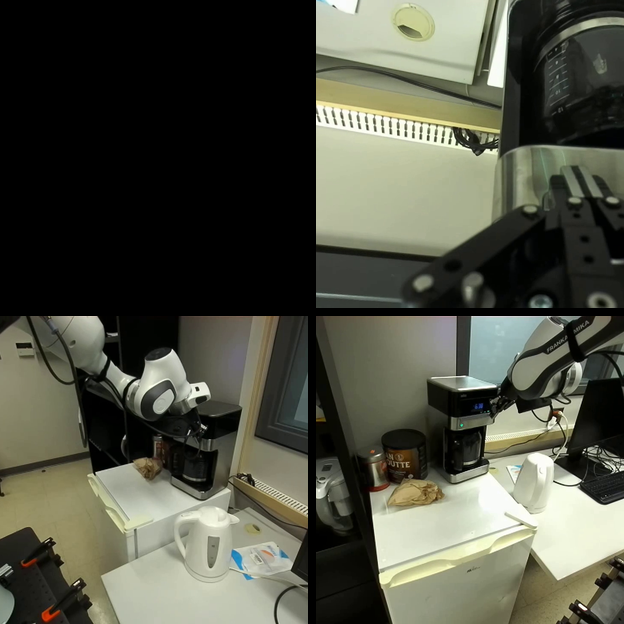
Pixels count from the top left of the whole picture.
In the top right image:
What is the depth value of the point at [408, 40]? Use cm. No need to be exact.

Estimated at 60 centimeters.

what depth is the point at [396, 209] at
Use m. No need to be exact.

It's about 0.55 meters away.

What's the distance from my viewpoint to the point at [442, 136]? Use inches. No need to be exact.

Approximately 23 inches.

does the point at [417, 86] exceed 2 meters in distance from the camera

No

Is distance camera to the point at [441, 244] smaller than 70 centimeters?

Yes

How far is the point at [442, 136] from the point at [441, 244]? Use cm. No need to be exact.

My estimate is 19 centimeters.

